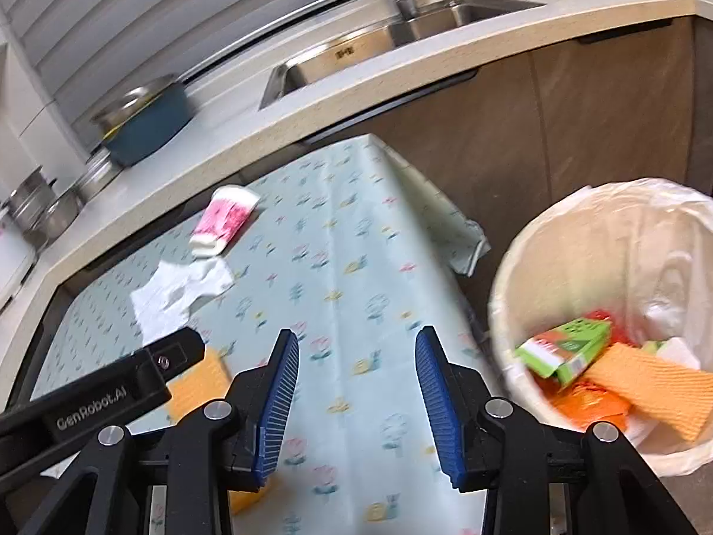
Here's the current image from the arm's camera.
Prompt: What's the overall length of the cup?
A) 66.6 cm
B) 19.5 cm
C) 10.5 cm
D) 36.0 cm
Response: C

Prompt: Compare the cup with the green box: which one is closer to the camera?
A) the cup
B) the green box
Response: B

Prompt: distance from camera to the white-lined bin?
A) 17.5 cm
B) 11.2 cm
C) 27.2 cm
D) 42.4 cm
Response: C

